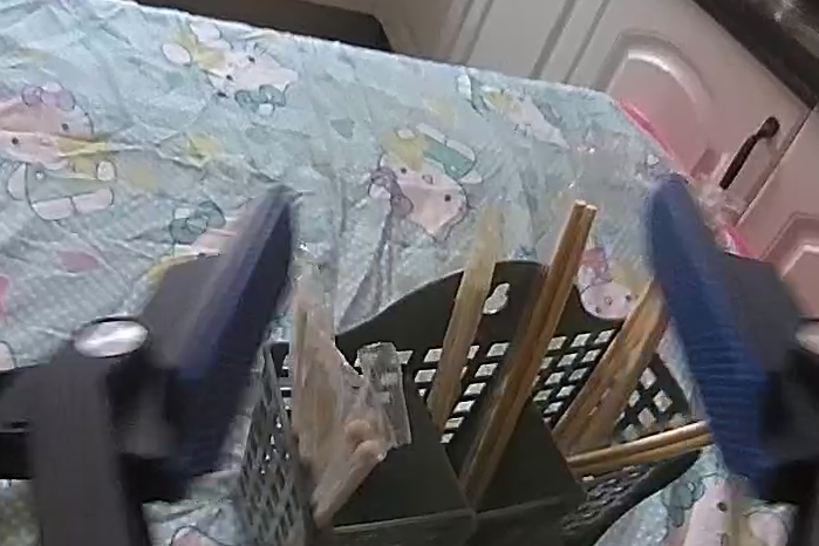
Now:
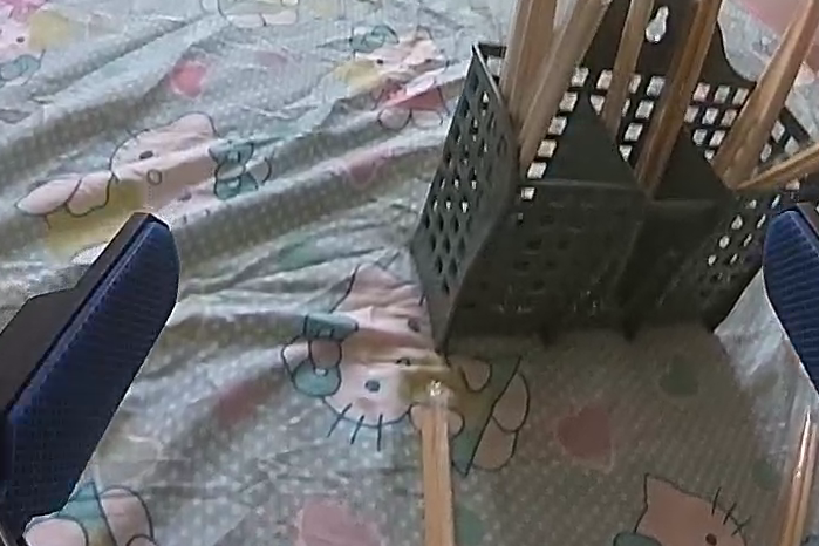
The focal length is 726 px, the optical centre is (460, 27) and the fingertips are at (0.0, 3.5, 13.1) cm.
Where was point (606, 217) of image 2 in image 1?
[429, 533]
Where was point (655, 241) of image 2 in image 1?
[495, 529]
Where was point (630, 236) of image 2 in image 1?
[463, 534]
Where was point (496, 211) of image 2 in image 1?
out of view
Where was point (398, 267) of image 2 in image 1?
[220, 529]
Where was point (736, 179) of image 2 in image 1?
[592, 447]
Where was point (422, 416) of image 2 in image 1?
out of view
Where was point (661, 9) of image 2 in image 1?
[500, 285]
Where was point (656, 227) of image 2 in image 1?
[492, 524]
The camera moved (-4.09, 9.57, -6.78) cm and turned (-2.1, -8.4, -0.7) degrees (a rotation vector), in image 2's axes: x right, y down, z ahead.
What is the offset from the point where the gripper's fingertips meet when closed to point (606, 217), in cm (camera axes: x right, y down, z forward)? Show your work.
In image 1: (429, 533)
Lens distortion: too large to triangulate
Estimated depth ≈ 28.7 cm
Right of the camera ≈ 6.0 cm
Down from the camera ≈ 7.8 cm
Offset = (right, down, depth) − fingertips = (6.0, 7.8, 28.7) − (0.0, 3.5, 13.1) = (6.0, 4.3, 15.6) cm
Between the fingers? no
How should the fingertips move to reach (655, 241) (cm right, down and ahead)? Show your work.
In image 1: (495, 529)
Lens distortion: too large to triangulate
Estimated depth ≈ 30.9 cm
Right of the camera ≈ 8.8 cm
Down from the camera ≈ 9.7 cm
Offset = (right, down, depth) − fingertips = (8.8, 9.7, 30.9) − (0.0, 3.5, 13.1) = (8.8, 6.2, 17.8) cm
Between the fingers? no
